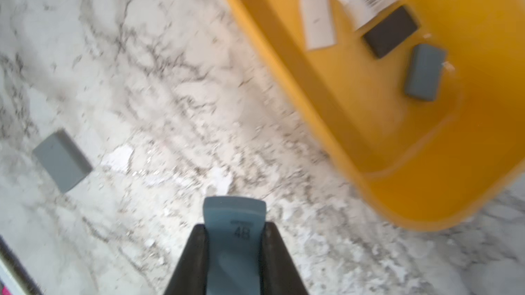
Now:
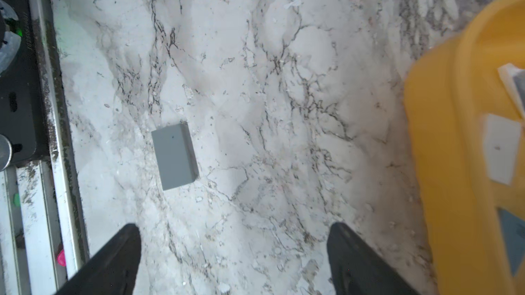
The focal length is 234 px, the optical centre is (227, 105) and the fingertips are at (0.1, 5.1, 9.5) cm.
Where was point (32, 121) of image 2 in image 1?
out of view
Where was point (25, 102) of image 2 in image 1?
out of view
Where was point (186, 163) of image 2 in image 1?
[73, 162]
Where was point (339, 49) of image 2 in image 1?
[167, 6]
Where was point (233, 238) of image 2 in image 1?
[142, 201]
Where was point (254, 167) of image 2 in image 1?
[135, 137]
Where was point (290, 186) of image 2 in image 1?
[170, 138]
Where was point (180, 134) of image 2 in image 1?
[58, 141]
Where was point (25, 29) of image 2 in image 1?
out of view
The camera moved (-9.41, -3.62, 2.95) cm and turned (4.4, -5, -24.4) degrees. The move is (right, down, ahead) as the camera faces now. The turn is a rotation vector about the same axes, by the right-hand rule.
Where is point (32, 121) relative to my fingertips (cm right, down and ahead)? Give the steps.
Match in image 1: out of view, so can't triangulate
Depth ≈ 18.6 cm
Right of the camera = (x − centre x) × depth ÷ focal length = (32 − 227) × 18.6 ÷ 234 = -15.5 cm
Down from the camera = (y − centre y) × depth ÷ focal length = (121 − 105) × 18.6 ÷ 234 = 1.3 cm
From the fingertips = (right, down, depth) − fingertips = (-15.5, 1.3, 18.6) − (0.1, 5.1, 9.5) = (-15.6, -3.8, 9.1) cm
Between the fingers? no
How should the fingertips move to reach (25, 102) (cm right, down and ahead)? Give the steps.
Match in image 1: out of view, so can't triangulate
Depth ≈ 18.8 cm
Right of the camera = (x − centre x) × depth ÷ focal length = (25 − 227) × 18.8 ÷ 234 = -16.2 cm
Down from the camera = (y − centre y) × depth ÷ focal length = (102 − 105) × 18.8 ÷ 234 = -0.2 cm
From the fingertips = (right, down, depth) − fingertips = (-16.2, -0.2, 18.8) − (0.1, 5.1, 9.5) = (-16.3, -5.3, 9.3) cm
Between the fingers? no
